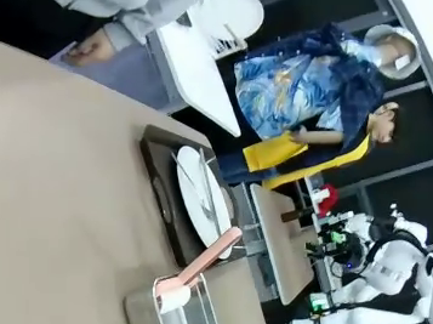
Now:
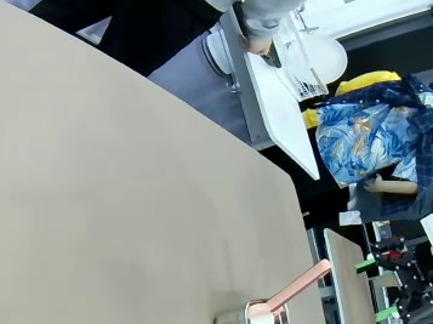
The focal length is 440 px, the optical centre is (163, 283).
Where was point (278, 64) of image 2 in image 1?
[190, 25]
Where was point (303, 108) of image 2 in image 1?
[221, 65]
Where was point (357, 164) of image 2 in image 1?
[279, 117]
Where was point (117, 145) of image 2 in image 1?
out of view
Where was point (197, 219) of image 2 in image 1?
[97, 196]
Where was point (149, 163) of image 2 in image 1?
[38, 145]
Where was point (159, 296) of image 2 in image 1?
[57, 286]
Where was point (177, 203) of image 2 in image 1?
[73, 183]
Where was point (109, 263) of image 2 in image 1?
out of view
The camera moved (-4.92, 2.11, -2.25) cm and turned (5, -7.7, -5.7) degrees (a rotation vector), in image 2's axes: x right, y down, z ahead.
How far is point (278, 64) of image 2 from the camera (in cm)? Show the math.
Match in image 1: (190, 25)
Lens distortion: too large to triangulate
Estimated depth ≈ 142.7 cm
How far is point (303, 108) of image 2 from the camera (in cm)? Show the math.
Match in image 1: (221, 65)
Lens distortion: too large to triangulate
Estimated depth ≈ 190.8 cm
